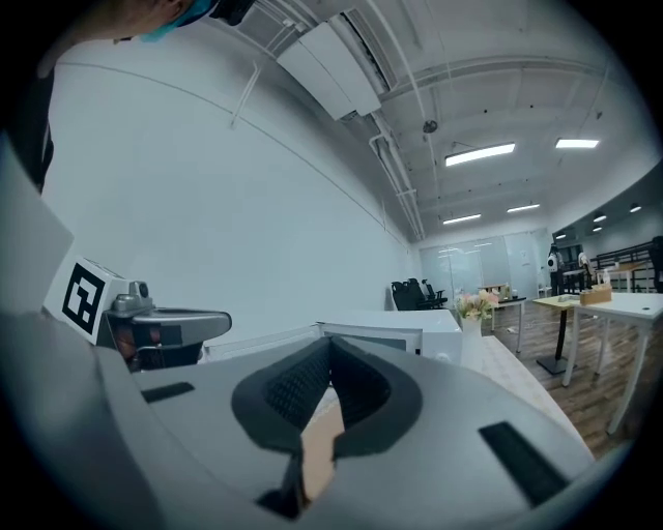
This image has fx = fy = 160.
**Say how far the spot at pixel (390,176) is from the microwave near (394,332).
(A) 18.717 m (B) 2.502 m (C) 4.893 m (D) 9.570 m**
B

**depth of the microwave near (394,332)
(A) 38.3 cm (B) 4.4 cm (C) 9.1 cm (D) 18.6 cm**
A

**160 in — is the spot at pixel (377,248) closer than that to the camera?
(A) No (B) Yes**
B

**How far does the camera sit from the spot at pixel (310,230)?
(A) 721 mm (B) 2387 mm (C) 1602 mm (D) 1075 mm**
D

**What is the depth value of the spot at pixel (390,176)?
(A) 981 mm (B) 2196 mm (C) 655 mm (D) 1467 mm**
B

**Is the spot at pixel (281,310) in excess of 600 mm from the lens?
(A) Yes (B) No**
A

